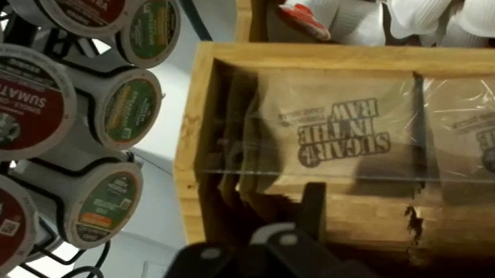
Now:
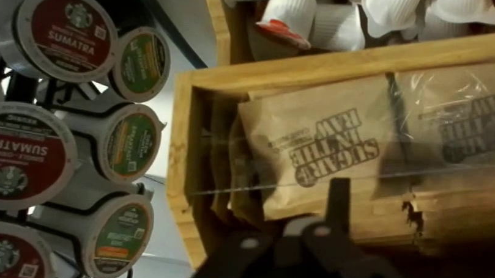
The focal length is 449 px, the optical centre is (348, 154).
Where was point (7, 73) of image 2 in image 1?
[3, 16]
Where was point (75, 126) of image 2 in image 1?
[76, 82]
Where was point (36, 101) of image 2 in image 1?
[38, 50]
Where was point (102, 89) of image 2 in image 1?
[103, 49]
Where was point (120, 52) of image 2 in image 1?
[133, 13]
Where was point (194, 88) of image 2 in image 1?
[215, 60]
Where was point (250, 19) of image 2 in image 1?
[272, 1]
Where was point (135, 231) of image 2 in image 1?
[121, 201]
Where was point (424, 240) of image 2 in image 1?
[418, 249]
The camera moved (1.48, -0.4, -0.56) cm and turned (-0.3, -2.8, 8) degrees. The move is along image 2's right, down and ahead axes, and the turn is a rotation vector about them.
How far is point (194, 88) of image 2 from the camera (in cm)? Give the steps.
In image 1: (215, 60)
Lens distortion: small
Corrected for the turn = (215, 60) rotated by (0.3, 2.8, -8) degrees = (227, 77)
Disparity in x = 227 - 194 = 33 px
Pixels from centre = 227 - 348 = -121 px
Depth = (focal length · move right - pixels from centre · move ahead) / disparity = (449 · 1.48 - (-121) · (-0.56)) / 33 = (664.52 - 67.76) / 33 = 596.76 / 33 = 18.1 cm
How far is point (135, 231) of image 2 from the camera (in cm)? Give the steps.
In image 1: (121, 201)
Lens distortion: small
Corrected for the turn = (121, 201) rotated by (0.3, 2.8, -8) degrees = (156, 226)
Disparity in x = 156 - 135 = 21 px
Pixels from centre = 156 - 348 = -192 px
Depth = (focal length · move right - pixels from centre · move ahead) / disparity = (449 · 1.48 - (-192) · (-0.56)) / 21 = (664.52 - 107.52) / 21 = 557 / 21 = 26.5 cm
